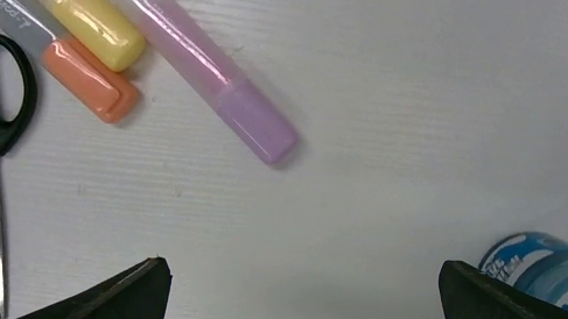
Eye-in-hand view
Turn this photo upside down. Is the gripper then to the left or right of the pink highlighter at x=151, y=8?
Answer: left
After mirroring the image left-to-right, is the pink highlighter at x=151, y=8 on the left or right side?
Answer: right
